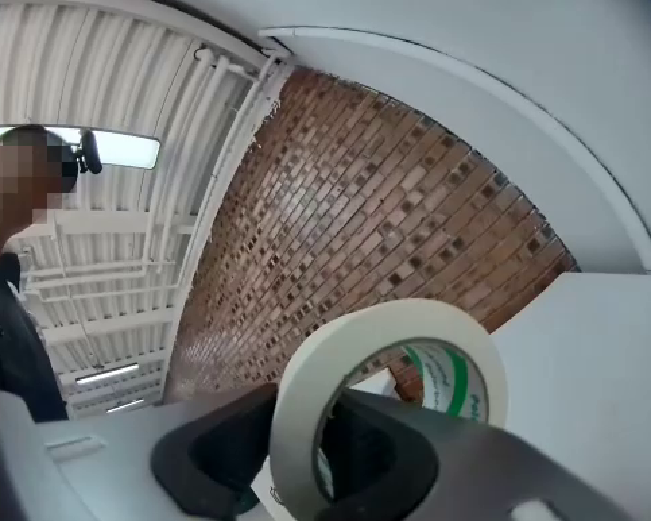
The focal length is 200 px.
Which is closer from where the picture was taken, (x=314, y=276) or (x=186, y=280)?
(x=314, y=276)

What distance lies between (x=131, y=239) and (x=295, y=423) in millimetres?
2539

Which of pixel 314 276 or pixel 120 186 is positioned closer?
pixel 314 276

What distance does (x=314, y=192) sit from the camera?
1052mm

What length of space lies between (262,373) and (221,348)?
2.050 feet

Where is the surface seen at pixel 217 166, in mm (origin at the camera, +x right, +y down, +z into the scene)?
(-795, -732, 1357)

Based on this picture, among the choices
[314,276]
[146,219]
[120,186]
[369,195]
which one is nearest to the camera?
[369,195]

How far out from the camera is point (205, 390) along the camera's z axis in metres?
2.036

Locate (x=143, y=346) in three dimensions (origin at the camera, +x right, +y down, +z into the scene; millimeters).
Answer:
(-3601, 1651, 2870)

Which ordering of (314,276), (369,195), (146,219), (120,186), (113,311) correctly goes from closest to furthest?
(369,195) → (314,276) → (120,186) → (146,219) → (113,311)

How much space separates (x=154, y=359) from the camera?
10.253 ft

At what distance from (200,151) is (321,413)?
7.061 ft

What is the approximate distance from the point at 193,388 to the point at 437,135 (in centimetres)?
377.4

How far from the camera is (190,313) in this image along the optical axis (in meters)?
2.100

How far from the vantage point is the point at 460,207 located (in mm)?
692

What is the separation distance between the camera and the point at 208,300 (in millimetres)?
1787

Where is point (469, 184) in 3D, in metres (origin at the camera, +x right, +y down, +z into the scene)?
(0.532, -0.286, 0.668)

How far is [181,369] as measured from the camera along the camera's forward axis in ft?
8.505

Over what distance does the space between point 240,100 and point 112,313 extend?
3.227 metres

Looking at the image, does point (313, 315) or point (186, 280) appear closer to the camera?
point (313, 315)

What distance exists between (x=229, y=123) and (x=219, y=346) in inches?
83.12

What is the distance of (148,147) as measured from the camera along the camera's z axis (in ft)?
2.991

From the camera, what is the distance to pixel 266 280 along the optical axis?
1.272 metres
